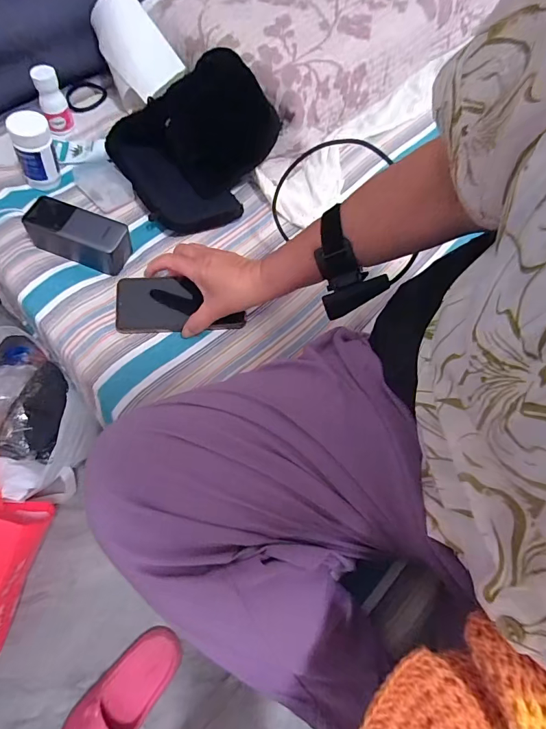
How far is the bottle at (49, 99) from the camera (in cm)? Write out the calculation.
Opposite edges: (37, 65), (66, 134)
Real span ≈ 11.3 cm
Apparent span = √((66 − 37)² + (134 − 65)²) = 75 px
Focal length ≈ 380 px
Distance = focal length × real span ÷ apparent span = 380 × 11.3 ÷ 75 = 57.3 cm
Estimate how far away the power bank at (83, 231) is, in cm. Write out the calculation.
Opposite edges: (23, 215), (130, 256)
Real span ≈ 15.2 cm
Apparent span = √((130 − 23)² + (256 − 215)²) = 115 px
Distance = focal length × real span ÷ apparent span = 380 × 15.2 ÷ 115 = 50.2 cm
